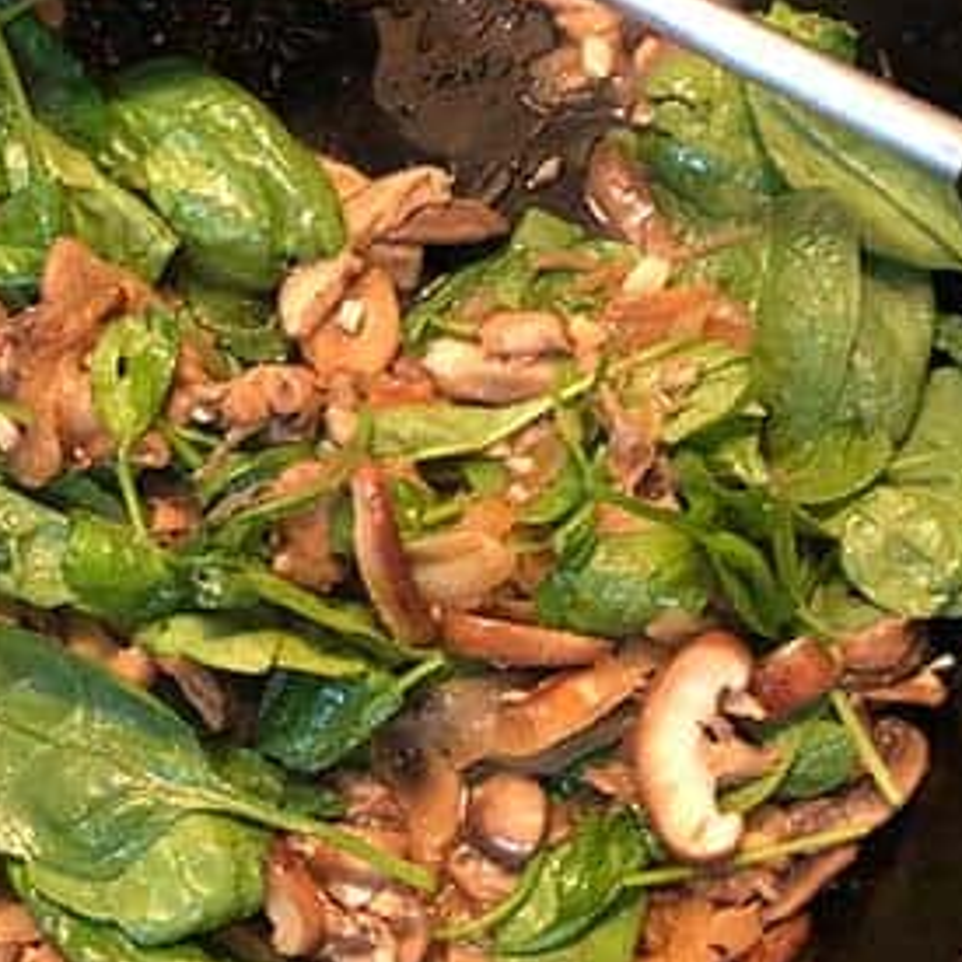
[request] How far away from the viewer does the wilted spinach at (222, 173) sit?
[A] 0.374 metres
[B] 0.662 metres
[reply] B
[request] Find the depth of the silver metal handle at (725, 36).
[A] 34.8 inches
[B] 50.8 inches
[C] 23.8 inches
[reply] C
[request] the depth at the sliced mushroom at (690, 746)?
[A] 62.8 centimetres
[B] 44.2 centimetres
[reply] A
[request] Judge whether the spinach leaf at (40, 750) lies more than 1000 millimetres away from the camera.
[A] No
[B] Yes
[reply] A
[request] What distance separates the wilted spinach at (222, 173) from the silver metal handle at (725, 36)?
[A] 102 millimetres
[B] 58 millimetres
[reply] A
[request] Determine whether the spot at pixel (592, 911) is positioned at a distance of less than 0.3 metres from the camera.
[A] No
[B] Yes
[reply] A
